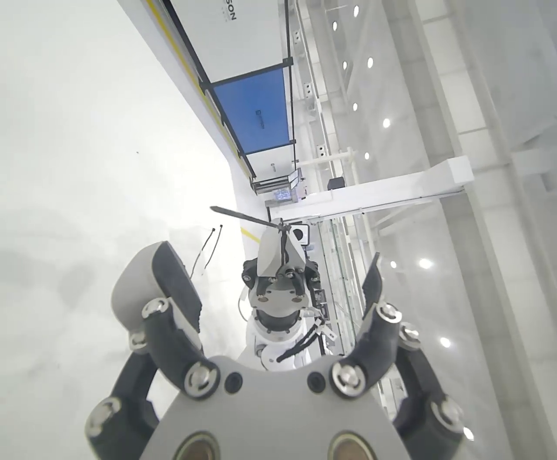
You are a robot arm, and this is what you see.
| measured depth of point <261, 64> | 6 feet. |
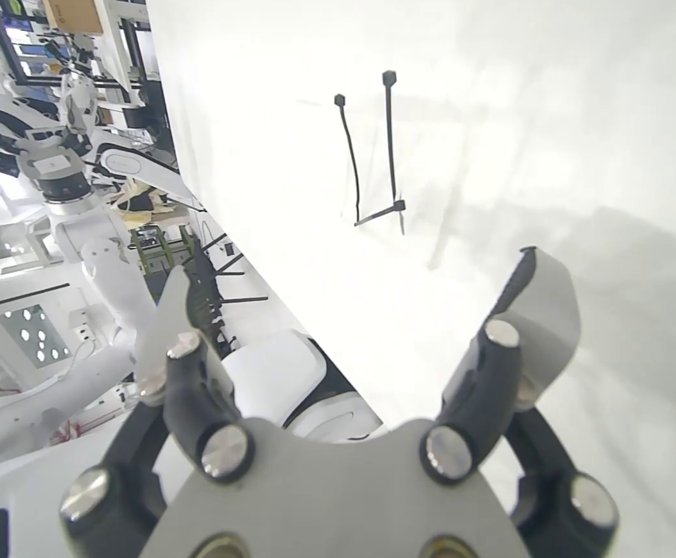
| measured depth of point <184, 242> | 12 feet. |
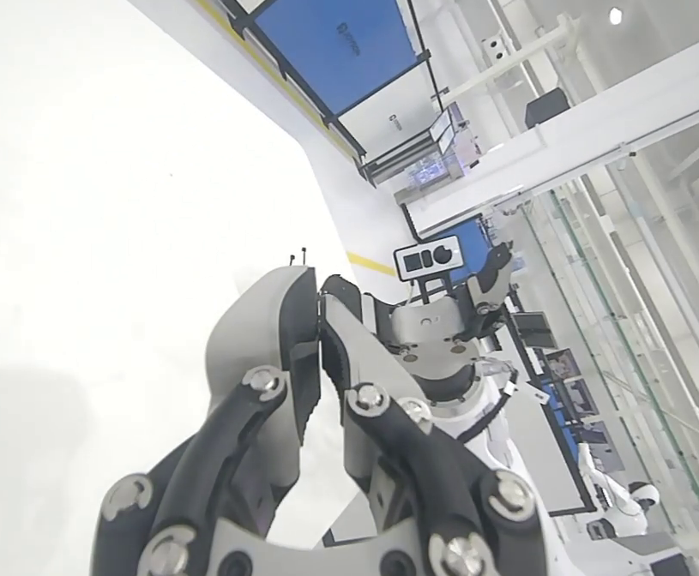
| measured depth of point <578, 129> | 10 feet. |
